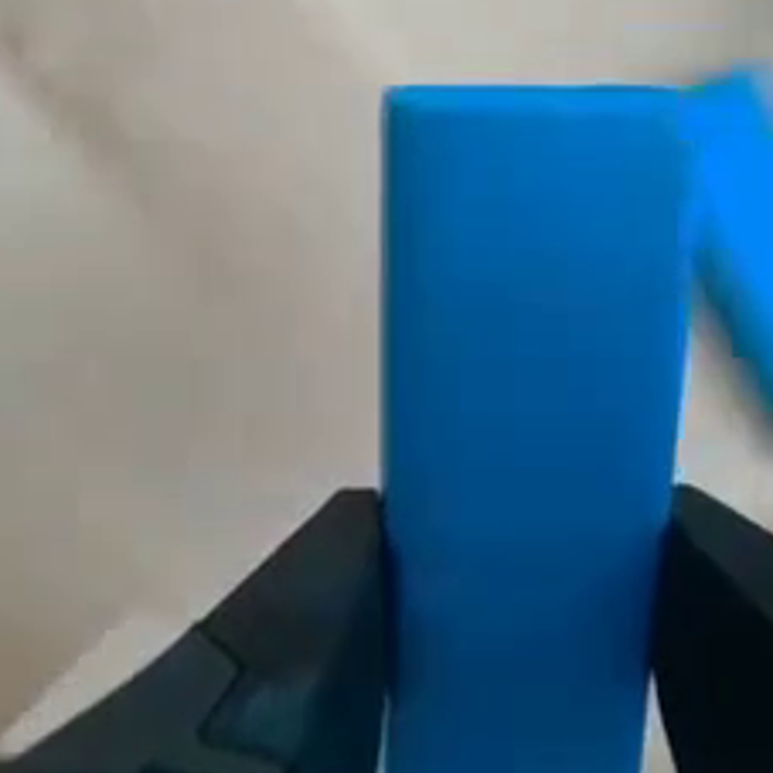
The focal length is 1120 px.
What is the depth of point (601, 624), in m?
0.093
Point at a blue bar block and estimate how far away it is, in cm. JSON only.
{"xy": [536, 195], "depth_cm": 8.2}
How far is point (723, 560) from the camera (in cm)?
8.9
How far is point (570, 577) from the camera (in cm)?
9.1
